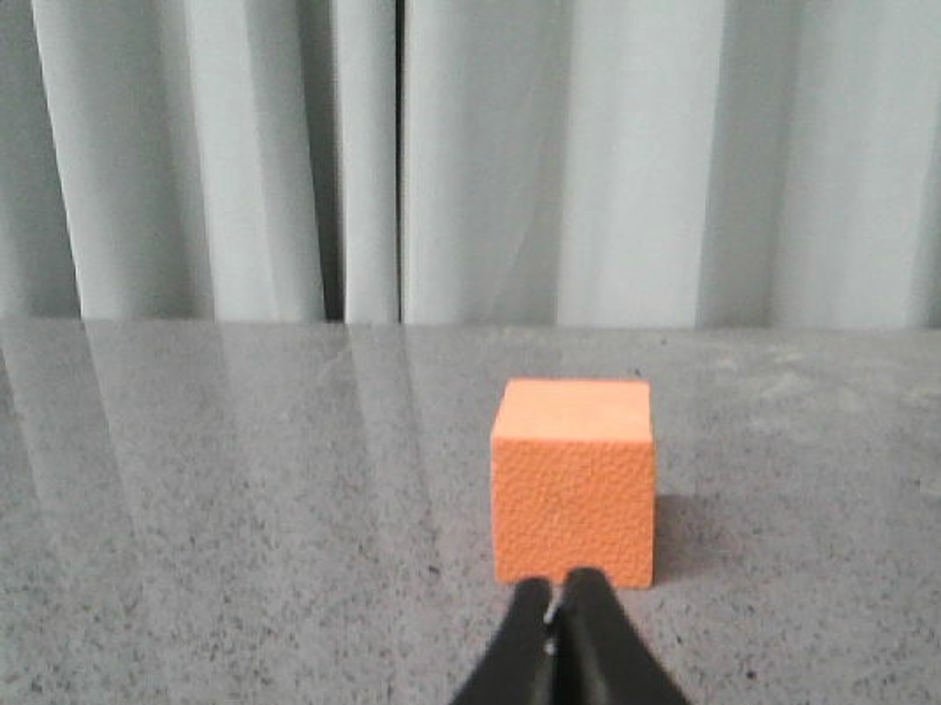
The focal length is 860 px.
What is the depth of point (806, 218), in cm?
64.7
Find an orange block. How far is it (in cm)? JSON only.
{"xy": [572, 440], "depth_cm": 30.4}
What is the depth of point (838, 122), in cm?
61.9
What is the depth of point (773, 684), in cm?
27.1
